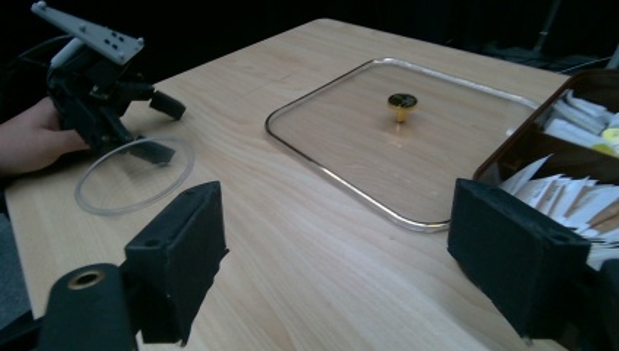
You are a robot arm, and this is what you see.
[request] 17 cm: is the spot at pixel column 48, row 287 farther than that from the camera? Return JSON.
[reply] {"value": true}
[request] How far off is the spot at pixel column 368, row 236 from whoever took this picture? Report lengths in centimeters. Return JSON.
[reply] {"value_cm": 25.8}
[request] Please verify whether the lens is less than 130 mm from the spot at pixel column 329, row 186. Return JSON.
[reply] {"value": false}
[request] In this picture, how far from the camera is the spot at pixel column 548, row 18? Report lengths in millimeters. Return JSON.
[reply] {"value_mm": 1757}
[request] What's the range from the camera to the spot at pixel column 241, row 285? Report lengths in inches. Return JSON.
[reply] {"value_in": 9.3}
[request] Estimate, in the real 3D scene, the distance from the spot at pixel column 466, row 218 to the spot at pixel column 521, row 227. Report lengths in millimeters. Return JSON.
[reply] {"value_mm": 19}
